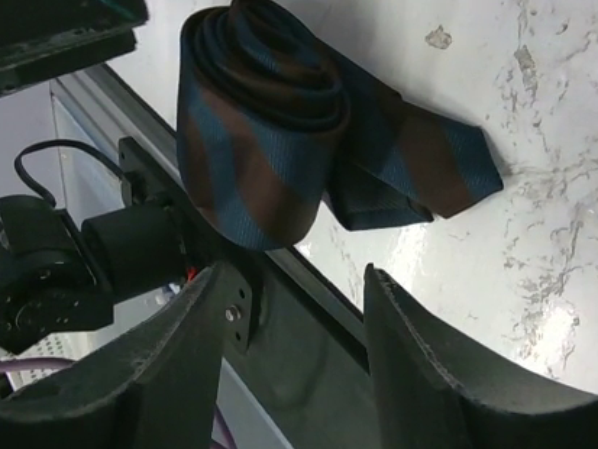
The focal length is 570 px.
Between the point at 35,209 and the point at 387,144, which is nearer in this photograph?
the point at 387,144

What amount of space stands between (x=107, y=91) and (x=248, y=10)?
0.980 ft

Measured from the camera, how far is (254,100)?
0.673 feet

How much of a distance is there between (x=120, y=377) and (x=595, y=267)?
0.490 ft

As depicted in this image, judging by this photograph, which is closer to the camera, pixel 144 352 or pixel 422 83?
pixel 144 352

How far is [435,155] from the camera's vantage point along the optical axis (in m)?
0.198

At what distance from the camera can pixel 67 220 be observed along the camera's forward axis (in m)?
0.366

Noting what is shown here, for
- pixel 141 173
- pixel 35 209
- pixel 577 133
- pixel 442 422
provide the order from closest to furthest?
pixel 442 422
pixel 577 133
pixel 35 209
pixel 141 173

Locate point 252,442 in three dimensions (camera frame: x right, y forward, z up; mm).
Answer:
(-35, 439, -167)

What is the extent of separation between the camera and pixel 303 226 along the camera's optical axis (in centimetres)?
22.4

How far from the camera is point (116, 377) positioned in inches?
3.15

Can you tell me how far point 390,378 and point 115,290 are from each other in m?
0.292

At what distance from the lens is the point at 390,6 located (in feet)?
0.676

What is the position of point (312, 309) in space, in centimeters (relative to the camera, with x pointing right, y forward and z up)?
(0.7, 31.7, -4.7)

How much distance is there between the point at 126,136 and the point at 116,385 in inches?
16.76

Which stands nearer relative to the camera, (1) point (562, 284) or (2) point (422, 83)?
(1) point (562, 284)

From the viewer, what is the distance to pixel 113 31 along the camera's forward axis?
7.47 inches

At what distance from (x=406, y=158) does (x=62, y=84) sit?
48.5cm

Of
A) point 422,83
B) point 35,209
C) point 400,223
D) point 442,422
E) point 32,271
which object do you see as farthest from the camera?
point 35,209

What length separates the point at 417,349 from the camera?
91 millimetres

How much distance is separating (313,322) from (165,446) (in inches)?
9.22

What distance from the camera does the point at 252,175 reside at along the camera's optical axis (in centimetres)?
21.0

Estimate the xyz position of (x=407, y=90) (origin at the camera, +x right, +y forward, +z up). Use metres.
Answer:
(0.041, 0.212, 0.051)
